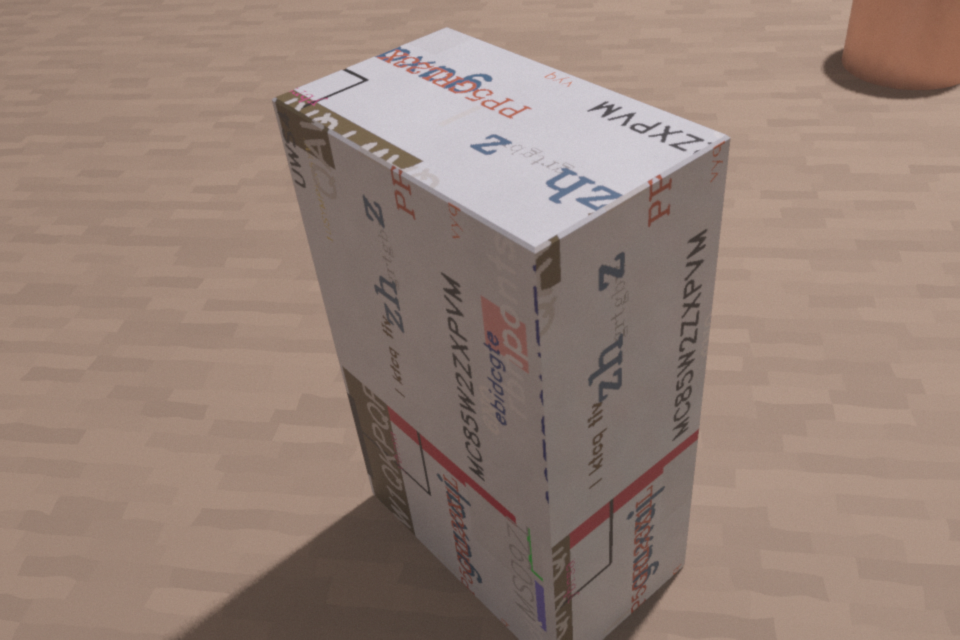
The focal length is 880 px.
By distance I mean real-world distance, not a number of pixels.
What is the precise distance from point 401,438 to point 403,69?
0.117 meters

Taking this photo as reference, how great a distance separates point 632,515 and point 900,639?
10.2 centimetres

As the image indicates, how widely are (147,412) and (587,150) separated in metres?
0.270

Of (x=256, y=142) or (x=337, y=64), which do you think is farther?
(x=337, y=64)

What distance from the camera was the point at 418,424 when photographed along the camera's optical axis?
0.883ft

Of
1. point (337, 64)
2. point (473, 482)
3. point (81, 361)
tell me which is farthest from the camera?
point (337, 64)

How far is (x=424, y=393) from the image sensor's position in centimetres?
25.4

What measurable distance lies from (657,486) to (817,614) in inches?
3.16

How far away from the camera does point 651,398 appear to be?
0.235m

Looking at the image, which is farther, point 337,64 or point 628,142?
point 337,64

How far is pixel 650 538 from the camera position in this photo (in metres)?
0.278

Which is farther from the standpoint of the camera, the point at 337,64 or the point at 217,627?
the point at 337,64

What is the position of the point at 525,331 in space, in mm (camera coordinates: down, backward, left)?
(2, -191, -10)

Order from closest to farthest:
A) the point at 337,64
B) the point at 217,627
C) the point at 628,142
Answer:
the point at 628,142
the point at 217,627
the point at 337,64

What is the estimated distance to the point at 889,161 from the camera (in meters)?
0.498

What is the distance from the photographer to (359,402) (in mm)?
304

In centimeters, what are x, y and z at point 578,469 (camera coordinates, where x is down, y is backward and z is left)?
(3.8, -22.6, -2.5)

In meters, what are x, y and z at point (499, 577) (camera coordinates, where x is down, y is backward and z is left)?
(0.081, -0.278, -0.006)

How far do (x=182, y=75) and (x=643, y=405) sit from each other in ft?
1.846

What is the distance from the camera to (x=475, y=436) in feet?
0.787

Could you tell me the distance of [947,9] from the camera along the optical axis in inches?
20.70

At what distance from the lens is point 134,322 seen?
44.4 cm

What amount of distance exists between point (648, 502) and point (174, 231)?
1.143 ft
